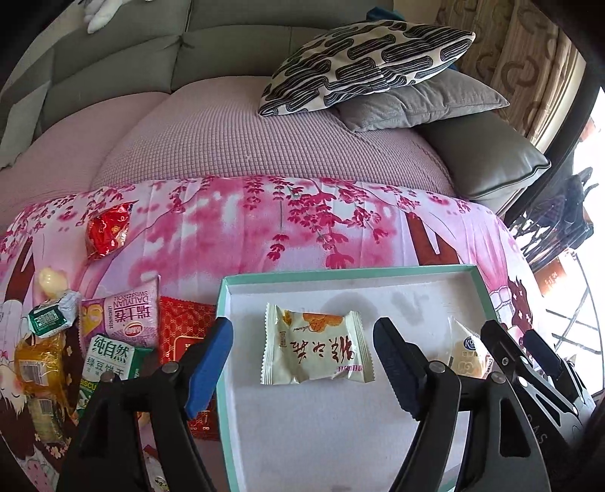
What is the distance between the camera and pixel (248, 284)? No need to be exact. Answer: Roughly 0.19 m from the viewpoint.
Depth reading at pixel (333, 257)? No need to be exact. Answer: About 0.24 m.
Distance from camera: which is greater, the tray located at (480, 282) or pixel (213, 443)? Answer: The tray located at (480, 282) is further away.
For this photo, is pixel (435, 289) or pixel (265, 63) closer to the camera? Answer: It's pixel (435, 289).
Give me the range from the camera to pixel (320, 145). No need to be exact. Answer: 0.34 m, roughly.
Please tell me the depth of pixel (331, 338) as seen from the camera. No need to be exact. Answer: It's about 0.17 m away.
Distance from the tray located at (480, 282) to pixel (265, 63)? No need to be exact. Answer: It comes to 0.82 m.
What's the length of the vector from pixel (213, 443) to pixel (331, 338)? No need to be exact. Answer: It's about 0.13 m.
